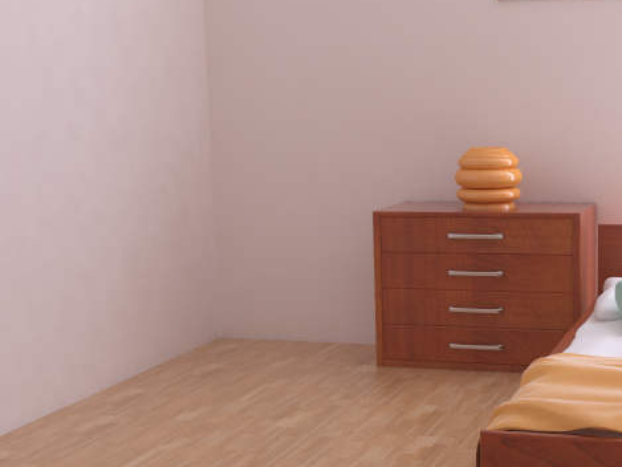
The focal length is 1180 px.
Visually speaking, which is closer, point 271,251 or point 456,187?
point 456,187

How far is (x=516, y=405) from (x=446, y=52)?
7.82ft

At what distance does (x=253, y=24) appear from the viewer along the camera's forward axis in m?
5.13

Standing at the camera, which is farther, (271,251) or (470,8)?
(271,251)

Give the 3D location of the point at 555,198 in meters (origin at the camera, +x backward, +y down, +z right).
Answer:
(-4.73, -0.14, 0.99)

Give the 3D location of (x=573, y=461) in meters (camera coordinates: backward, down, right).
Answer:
(-2.57, 0.51, 0.59)

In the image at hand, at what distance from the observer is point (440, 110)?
192 inches

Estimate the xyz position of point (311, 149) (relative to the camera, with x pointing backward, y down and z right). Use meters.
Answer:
(-5.10, -0.36, 0.00)

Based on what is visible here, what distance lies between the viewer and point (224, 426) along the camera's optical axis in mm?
3879

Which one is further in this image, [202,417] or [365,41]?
[365,41]

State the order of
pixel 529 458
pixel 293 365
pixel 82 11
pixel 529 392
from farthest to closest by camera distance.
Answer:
pixel 293 365 → pixel 82 11 → pixel 529 392 → pixel 529 458

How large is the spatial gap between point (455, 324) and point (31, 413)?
160cm

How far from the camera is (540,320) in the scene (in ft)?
14.4

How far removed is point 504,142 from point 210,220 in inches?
53.8

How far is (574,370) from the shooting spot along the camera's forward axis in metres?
3.01

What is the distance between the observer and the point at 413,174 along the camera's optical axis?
4.95m

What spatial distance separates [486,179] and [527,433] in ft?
6.51

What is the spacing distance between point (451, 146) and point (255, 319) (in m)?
1.19

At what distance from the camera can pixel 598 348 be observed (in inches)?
133

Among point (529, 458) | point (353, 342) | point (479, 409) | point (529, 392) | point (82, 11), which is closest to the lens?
point (529, 458)

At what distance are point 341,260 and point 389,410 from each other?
1229 millimetres

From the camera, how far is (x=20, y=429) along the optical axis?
3.96 m

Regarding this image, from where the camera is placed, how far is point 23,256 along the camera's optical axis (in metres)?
4.00
